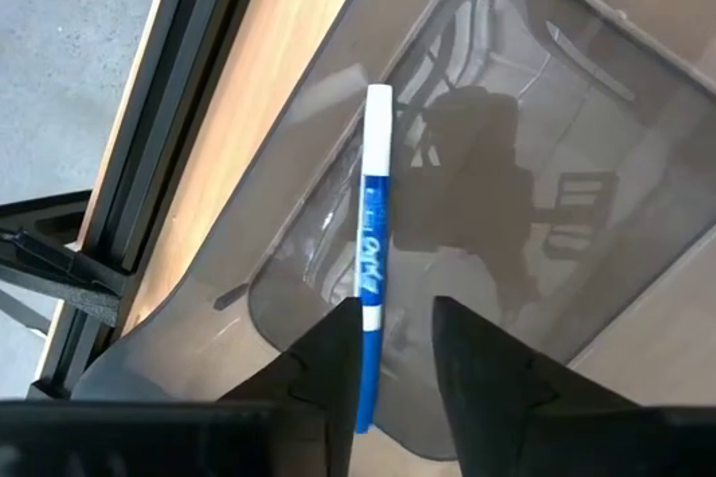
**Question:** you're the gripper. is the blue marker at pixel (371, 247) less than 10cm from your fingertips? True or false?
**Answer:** true

